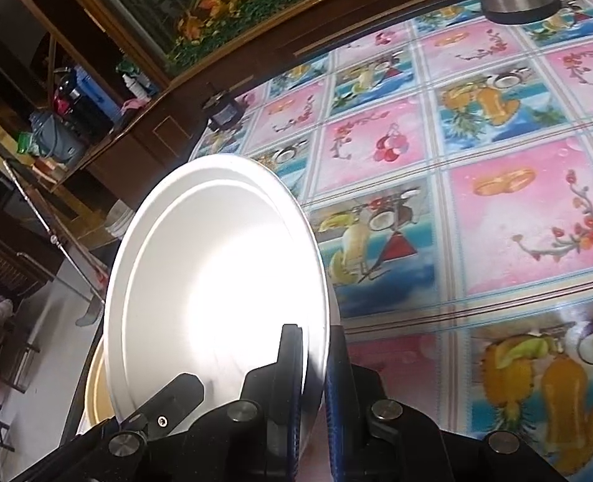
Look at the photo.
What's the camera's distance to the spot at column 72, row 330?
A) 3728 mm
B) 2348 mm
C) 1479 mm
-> B
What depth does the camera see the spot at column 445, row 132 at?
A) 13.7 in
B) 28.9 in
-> A
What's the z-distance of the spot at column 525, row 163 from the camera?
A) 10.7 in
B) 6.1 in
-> A
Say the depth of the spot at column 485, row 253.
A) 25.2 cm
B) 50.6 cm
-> A
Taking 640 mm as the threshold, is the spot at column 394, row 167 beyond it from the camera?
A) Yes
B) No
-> B
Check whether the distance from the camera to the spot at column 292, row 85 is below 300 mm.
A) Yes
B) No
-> B
